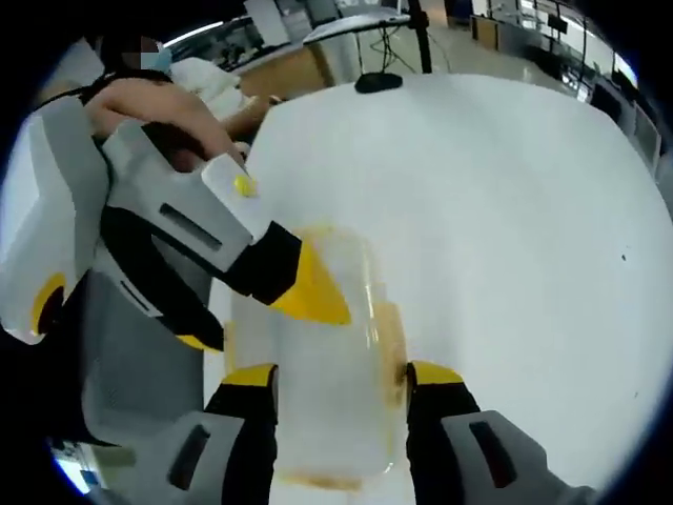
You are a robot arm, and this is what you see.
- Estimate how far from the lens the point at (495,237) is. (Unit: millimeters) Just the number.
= 189
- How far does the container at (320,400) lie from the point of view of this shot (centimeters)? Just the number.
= 17.9
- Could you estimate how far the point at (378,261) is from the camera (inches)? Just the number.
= 8.5
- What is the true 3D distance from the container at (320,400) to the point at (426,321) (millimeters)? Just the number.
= 123
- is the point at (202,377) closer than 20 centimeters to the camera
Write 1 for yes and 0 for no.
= 0
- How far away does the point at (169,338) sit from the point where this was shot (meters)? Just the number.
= 0.223
